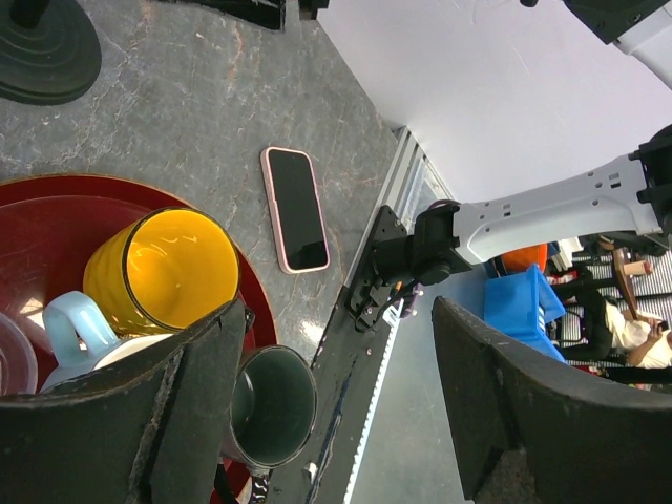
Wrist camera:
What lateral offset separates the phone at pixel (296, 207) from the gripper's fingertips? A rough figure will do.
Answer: 5 centimeters to the left.
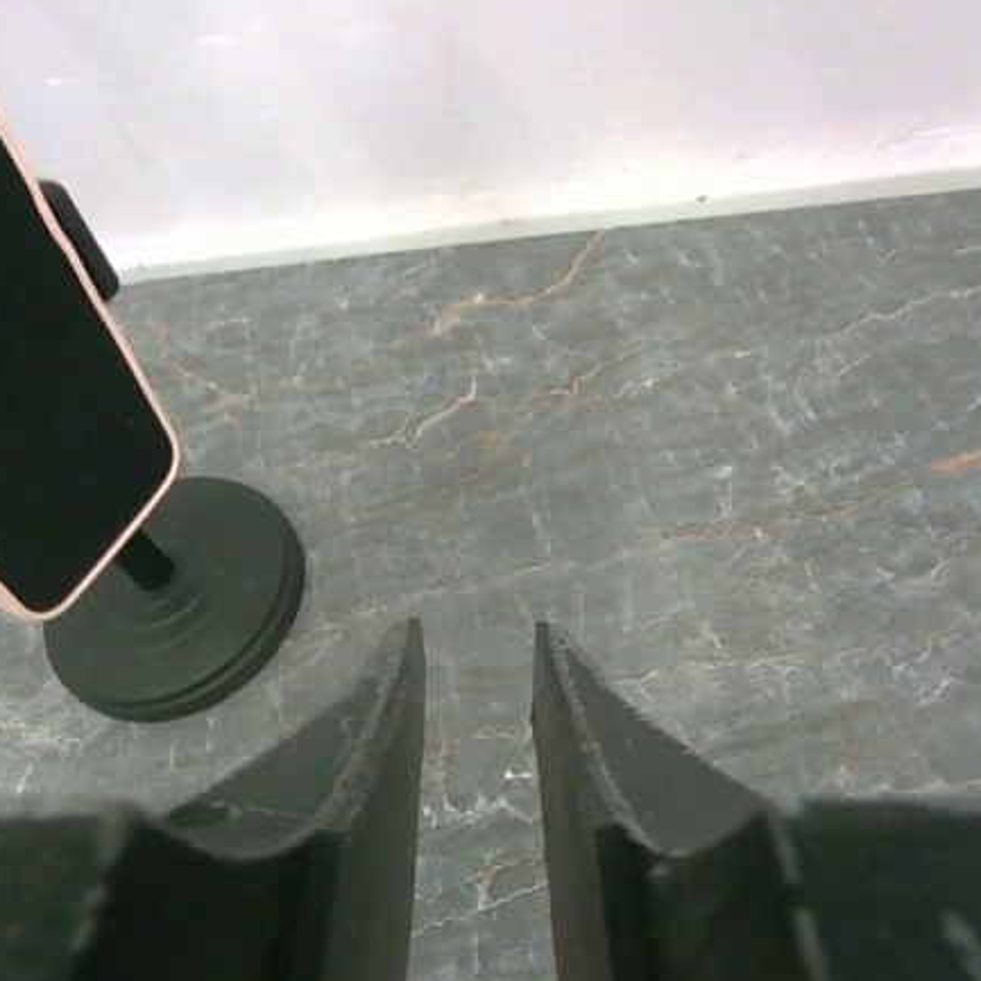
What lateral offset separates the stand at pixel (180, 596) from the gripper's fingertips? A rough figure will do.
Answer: 12 centimeters to the left.
